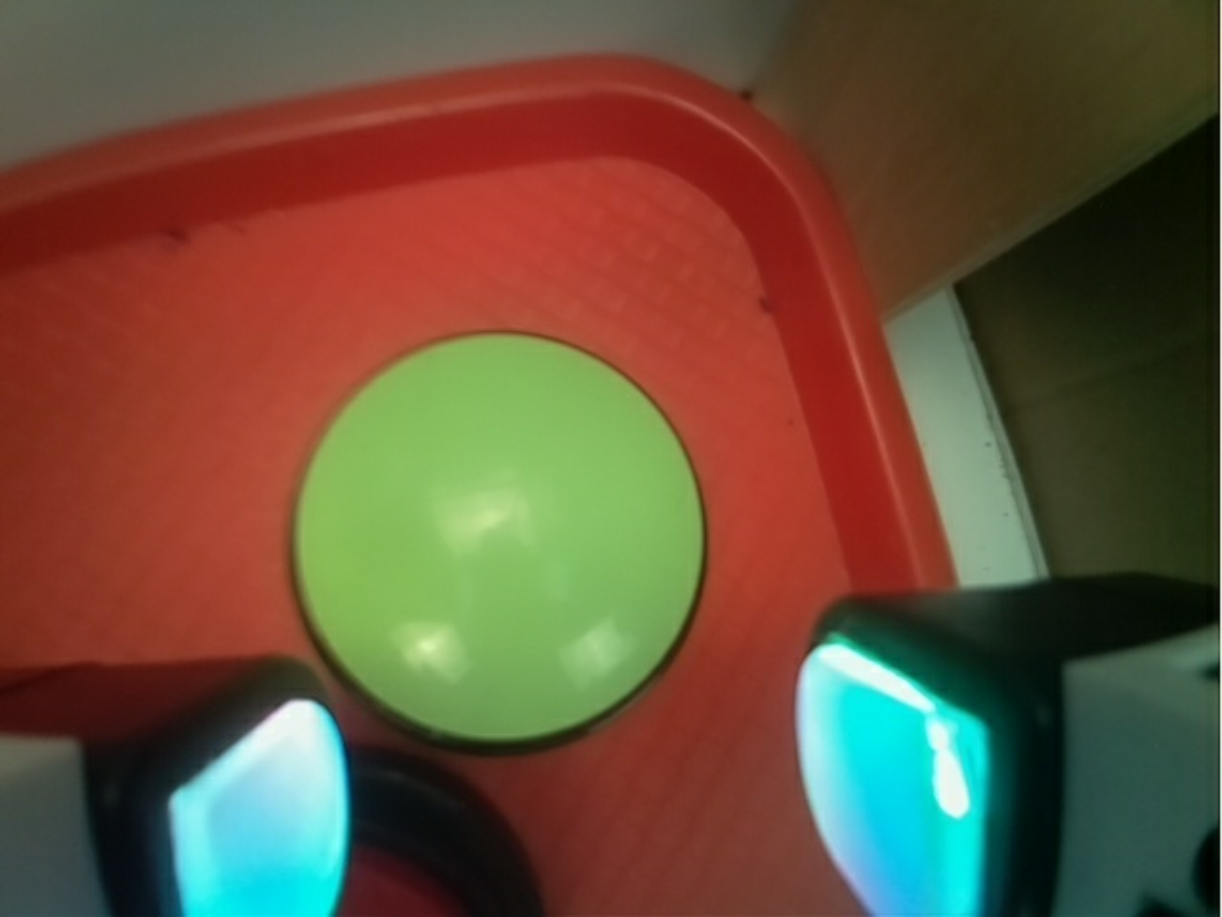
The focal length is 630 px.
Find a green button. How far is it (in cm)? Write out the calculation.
Location: (499, 535)
Opposite edges: (294, 539), (703, 539)
Apparent span = 703 - 294 = 409 px
Physical span: about 7.1 cm
Distance = focal length * physical span / apparent span = 630 * 7.1 / 409 = 10.9 cm
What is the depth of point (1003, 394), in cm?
16.9
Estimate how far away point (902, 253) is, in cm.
13.6
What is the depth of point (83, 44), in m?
0.112
